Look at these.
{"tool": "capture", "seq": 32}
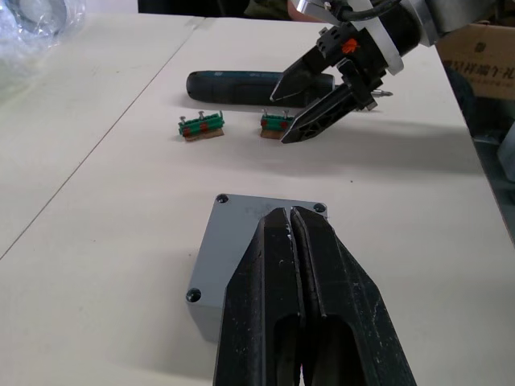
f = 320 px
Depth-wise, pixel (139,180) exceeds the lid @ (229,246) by 0.11 m.
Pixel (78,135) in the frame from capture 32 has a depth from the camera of 0.34 m.
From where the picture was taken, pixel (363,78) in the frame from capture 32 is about 0.27 m away.
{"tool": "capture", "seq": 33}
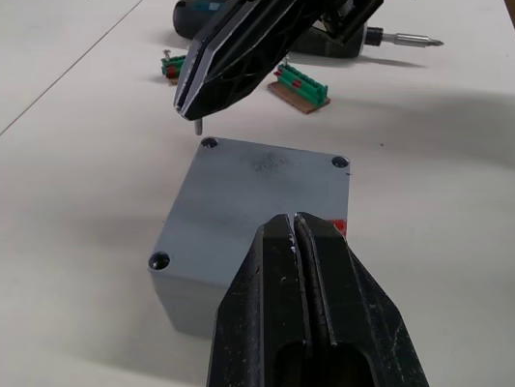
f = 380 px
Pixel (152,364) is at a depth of 0.17 m.
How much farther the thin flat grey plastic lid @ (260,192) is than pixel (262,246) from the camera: 0.09 m.
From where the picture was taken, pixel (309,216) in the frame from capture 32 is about 0.08 m away.
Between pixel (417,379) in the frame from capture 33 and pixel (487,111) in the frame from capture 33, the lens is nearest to pixel (417,379) in the frame from capture 33.
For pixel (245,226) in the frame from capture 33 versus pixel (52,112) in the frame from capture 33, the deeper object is pixel (52,112) in the frame from capture 33.
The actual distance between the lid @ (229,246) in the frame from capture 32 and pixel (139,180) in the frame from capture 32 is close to 0.15 m.
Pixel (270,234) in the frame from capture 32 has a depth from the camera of 0.07 m.
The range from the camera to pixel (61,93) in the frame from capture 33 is 0.29 m.
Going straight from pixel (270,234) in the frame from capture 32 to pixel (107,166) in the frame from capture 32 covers 0.28 m.
